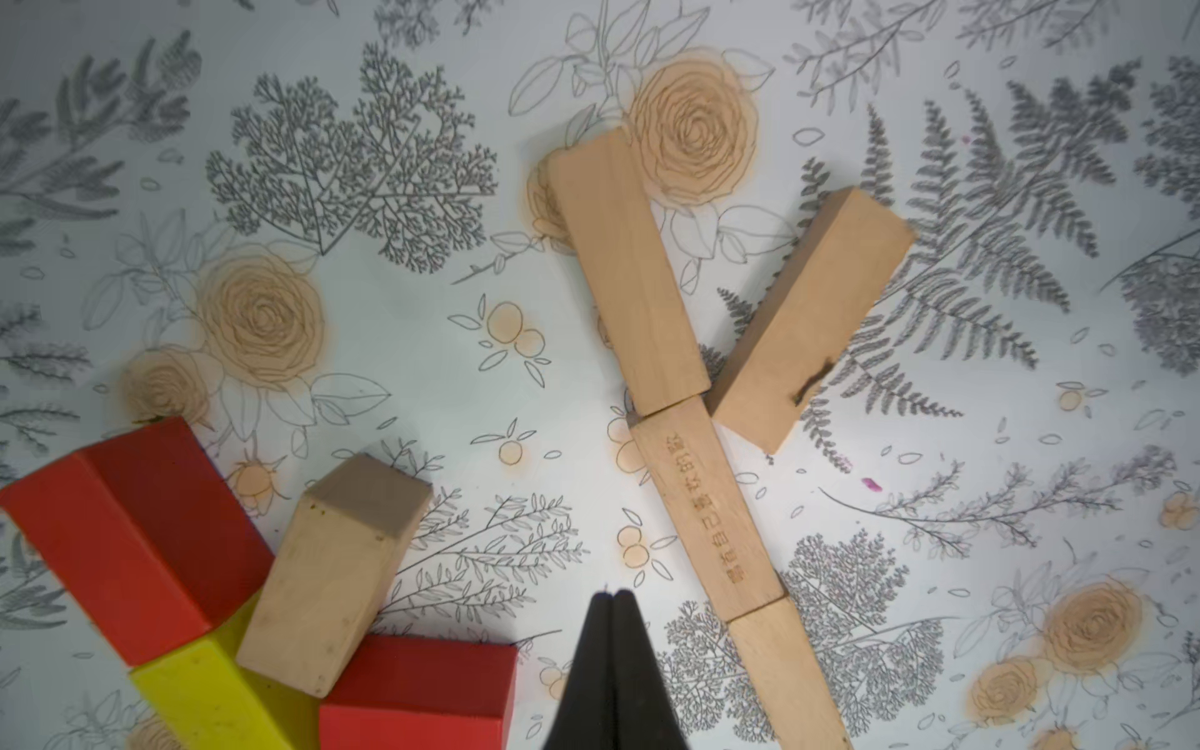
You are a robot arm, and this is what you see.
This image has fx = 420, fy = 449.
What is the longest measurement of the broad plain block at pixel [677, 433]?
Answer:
approx. 2.9 in
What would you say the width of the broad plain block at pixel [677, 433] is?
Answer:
approx. 0.9 in
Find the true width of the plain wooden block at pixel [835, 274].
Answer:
approx. 1.1 in
